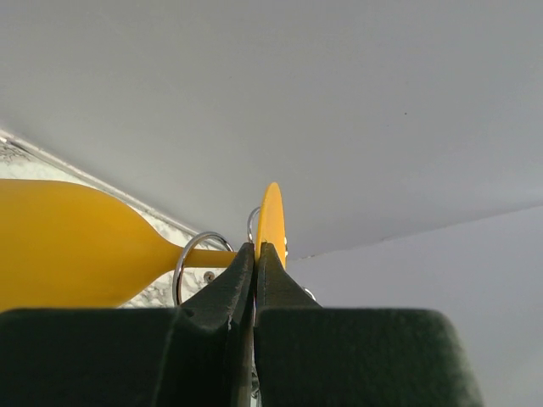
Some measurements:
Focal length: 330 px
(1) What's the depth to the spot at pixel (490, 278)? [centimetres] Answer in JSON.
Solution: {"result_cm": 88.2}
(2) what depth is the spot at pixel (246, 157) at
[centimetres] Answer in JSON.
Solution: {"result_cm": 54.7}
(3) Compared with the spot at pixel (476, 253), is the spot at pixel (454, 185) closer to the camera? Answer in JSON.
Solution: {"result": true}
